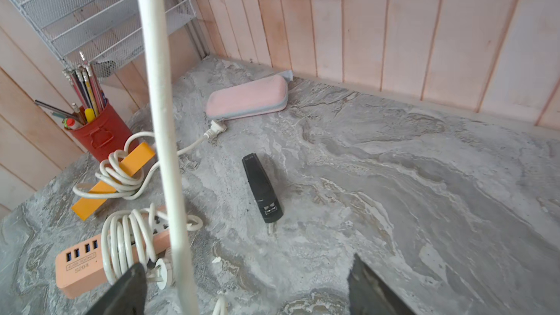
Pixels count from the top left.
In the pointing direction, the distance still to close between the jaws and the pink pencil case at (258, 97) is 422 millimetres.
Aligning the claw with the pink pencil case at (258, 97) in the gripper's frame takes 12 millimetres to the right and 83 millimetres down.
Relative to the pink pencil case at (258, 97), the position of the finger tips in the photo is lower.
